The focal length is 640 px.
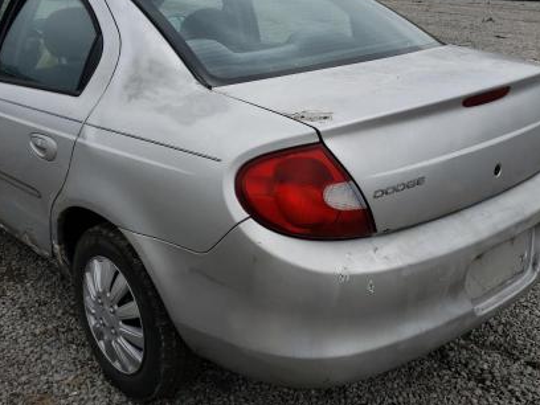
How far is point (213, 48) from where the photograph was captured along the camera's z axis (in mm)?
2227

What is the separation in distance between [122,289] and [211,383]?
0.55 m

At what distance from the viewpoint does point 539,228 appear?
2271 millimetres

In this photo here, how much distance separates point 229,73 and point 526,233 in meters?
1.12

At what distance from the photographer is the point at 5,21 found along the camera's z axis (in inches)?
110

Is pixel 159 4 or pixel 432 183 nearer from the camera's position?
pixel 432 183

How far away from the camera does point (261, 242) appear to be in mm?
1702

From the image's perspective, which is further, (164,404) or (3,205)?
(3,205)

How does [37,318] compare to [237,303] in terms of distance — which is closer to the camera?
[237,303]

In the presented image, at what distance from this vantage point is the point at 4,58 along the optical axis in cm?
277

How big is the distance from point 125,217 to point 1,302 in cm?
129

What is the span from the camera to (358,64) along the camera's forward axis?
2.32 metres

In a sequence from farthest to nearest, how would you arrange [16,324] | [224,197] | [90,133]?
[16,324], [90,133], [224,197]

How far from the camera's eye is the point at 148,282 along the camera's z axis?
203 centimetres

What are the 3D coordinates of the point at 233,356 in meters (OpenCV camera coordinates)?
(-0.11, 0.44, 1.87)

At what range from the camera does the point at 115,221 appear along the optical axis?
2.04 metres

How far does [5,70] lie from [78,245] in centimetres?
98

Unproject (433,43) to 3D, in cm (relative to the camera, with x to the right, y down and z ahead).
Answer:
(71, -70, 280)

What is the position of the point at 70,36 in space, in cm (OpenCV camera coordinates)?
(-80, -66, 248)

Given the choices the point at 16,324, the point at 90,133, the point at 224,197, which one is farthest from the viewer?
the point at 16,324

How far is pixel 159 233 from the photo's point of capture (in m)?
1.90

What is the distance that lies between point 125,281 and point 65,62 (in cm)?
92

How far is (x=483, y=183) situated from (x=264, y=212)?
742 millimetres
